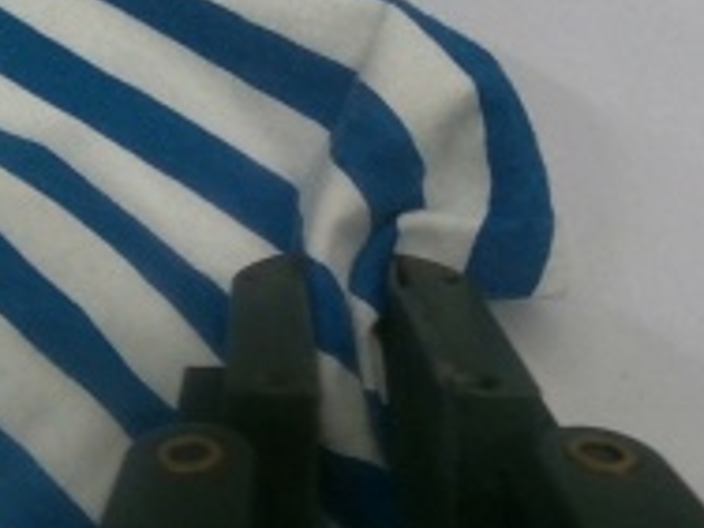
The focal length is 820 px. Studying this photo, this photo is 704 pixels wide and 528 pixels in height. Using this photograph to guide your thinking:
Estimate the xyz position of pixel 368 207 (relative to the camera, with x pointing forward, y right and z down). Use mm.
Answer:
(101, 2, -7)

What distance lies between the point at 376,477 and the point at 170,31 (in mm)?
67

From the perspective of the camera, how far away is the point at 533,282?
100 millimetres

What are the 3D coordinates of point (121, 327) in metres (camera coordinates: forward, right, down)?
(0.095, -0.028, 0.008)

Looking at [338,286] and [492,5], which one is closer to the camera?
[338,286]

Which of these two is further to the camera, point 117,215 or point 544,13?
point 544,13

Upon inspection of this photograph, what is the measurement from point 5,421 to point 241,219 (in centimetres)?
3.8

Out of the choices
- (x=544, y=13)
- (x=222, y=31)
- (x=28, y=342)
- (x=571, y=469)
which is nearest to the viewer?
(x=571, y=469)

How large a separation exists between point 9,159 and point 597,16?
3.60 inches

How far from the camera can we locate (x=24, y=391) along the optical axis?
9.0cm

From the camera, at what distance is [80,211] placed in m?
0.100

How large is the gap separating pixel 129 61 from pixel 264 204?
0.030 metres

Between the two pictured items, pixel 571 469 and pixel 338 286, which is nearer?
pixel 571 469

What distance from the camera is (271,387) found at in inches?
2.98

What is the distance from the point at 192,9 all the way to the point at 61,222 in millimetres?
37

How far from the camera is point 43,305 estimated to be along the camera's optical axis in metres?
0.094

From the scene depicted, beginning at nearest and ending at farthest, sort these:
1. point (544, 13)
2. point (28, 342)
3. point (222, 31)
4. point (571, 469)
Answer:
point (571, 469), point (28, 342), point (222, 31), point (544, 13)

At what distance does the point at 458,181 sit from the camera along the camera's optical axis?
10.2cm

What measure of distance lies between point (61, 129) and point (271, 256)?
0.035 metres

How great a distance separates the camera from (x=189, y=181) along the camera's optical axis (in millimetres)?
106

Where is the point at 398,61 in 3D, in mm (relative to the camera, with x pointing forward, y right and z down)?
(103, 5, -25)

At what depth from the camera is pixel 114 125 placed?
0.109 meters

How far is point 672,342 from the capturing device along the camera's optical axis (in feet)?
0.372
